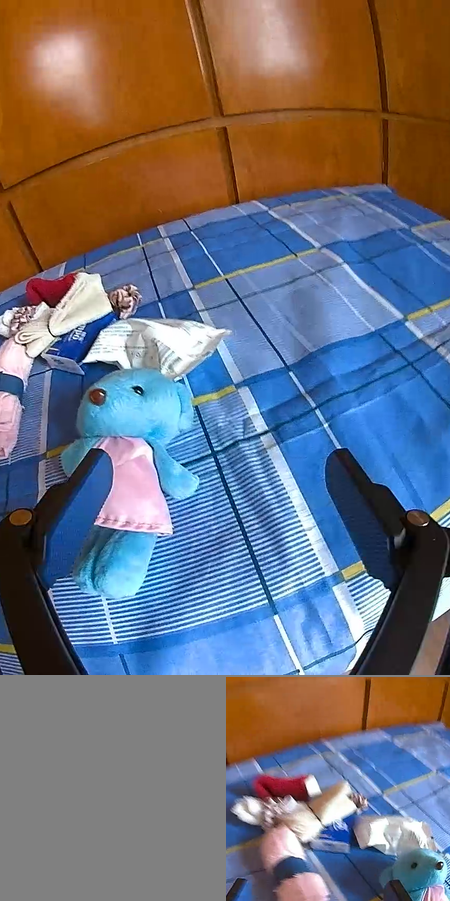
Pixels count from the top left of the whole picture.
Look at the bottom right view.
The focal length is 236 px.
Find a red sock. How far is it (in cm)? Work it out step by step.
Pixel: (281, 785)
Endpoints: (252, 787), (319, 788)
Apparent span = sqrt((319 - 252)^2 + (788 - 787)^2) = 67 px
Physical span ≈ 11.2 cm
Depth = focal length * physical span / apparent span = 236 * 11.2 / 67 = 39.5 cm
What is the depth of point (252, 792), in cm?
40.5
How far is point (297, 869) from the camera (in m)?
0.261
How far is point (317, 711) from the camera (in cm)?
51.6
